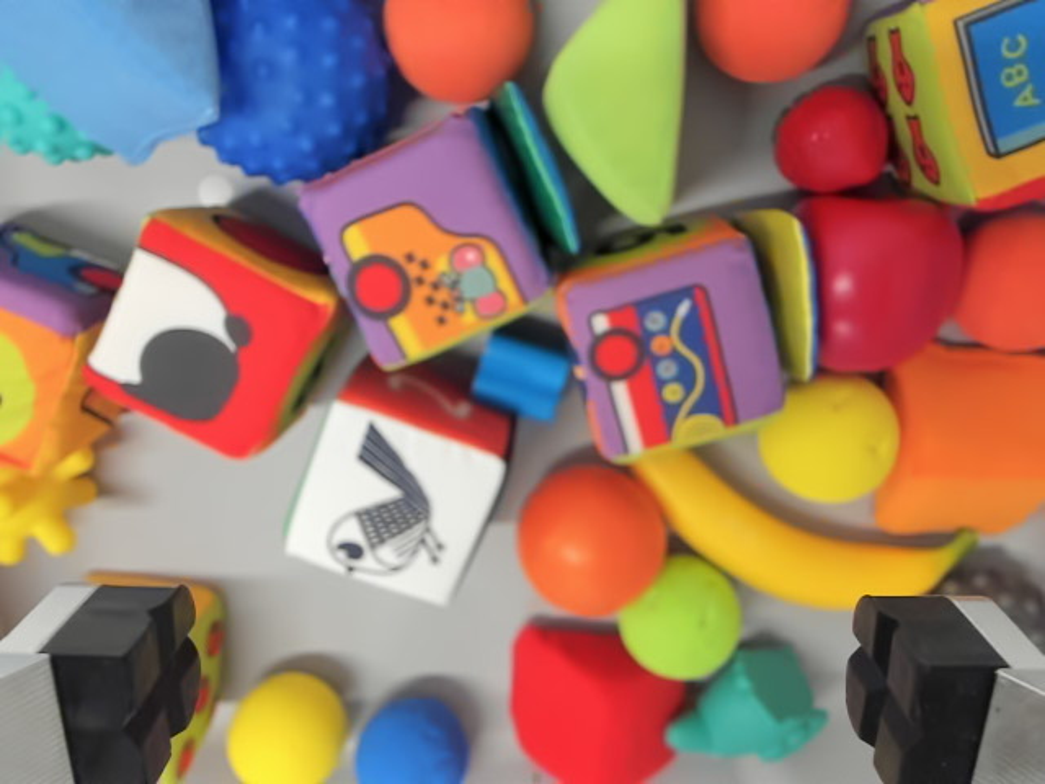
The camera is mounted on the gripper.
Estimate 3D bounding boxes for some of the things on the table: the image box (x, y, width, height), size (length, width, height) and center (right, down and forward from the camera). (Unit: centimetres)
1. orange ball: [518, 466, 148, 151]; [6.6, 6.2, 6.5]; [3.3, 6.4, 40.5] cm
2. lime green ball: [619, 555, 124, 126]; [5.7, 4.9, 5.6]; [8.0, 10.8, 42.2] cm

